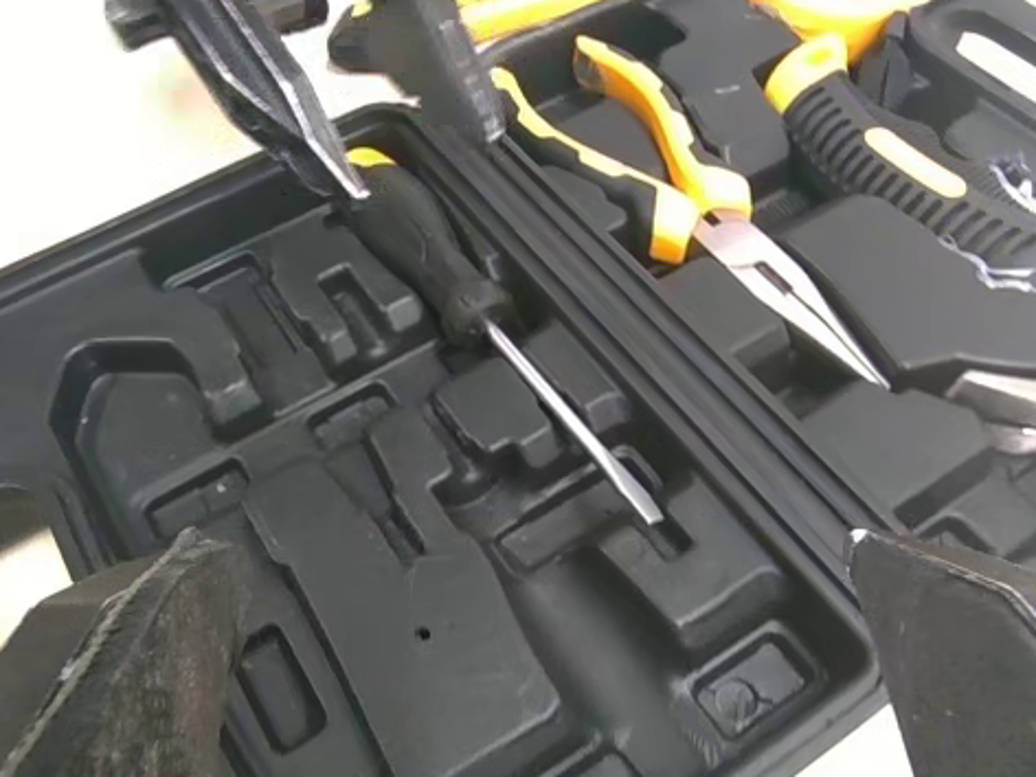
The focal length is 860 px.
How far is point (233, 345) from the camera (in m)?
0.242
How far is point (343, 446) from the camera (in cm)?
23.5
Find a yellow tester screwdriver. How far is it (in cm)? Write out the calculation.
Location: (707, 203)
Edge pixels: (660, 261), (737, 174)
Size in the image = √((737 - 660)² + (261 - 174)²) = 116 px
Actual size ≈ 3.6 cm
Depth = focal length × actual size / size in the image = 860 × 3.6 / 116 = 26.7 cm
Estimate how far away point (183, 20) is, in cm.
21.9
